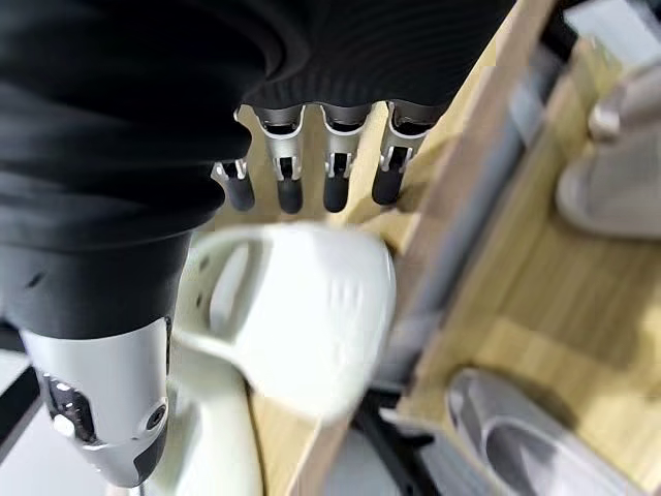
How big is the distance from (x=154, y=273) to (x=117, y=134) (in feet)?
0.087

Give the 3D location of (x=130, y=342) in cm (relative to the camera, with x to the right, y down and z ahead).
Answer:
(-3.8, 1.6, 6.7)

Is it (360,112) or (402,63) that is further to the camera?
(360,112)

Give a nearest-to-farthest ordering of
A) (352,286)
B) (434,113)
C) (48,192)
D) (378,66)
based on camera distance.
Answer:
(48,192) < (378,66) < (434,113) < (352,286)

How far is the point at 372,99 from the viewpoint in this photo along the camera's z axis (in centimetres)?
8.3

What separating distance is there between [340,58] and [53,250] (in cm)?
6.3

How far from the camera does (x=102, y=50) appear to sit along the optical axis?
3.9 centimetres

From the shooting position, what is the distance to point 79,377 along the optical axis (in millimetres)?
66

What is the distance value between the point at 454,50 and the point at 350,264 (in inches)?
3.64

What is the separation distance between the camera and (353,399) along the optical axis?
0.467ft

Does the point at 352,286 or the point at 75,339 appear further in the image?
the point at 352,286

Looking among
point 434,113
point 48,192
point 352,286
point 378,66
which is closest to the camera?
point 48,192

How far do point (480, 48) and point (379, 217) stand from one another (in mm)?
117

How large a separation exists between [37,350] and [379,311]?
11.2 centimetres

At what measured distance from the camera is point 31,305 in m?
0.056

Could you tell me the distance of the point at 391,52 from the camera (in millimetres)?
66

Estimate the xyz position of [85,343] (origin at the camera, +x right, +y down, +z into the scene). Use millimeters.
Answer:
(-44, 15, 62)

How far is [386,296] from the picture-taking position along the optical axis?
0.461ft

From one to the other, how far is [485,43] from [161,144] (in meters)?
0.069

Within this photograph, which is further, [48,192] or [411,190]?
[411,190]

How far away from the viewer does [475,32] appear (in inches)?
2.51

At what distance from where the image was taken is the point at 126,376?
0.070m

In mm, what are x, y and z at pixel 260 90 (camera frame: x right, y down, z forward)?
(-13, -40, 76)
